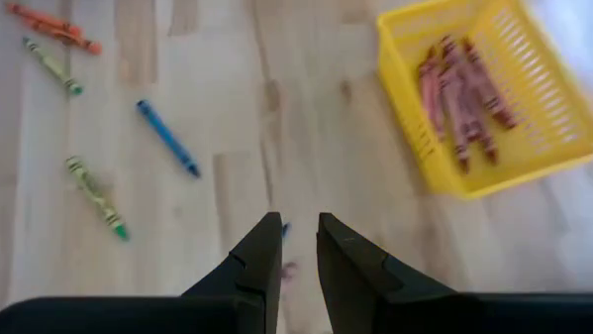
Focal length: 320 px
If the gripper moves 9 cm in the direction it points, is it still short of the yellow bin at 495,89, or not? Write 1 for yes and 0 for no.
1

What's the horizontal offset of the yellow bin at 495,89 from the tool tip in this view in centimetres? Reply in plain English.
The TCP must translate sideways to align with the yellow bin at 495,89, by 18.0 cm right.

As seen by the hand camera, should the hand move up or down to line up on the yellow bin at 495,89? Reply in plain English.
In the camera picture, the vertical way to aim at the yellow bin at 495,89 is up.

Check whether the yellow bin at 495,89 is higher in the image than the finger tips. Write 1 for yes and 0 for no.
1.

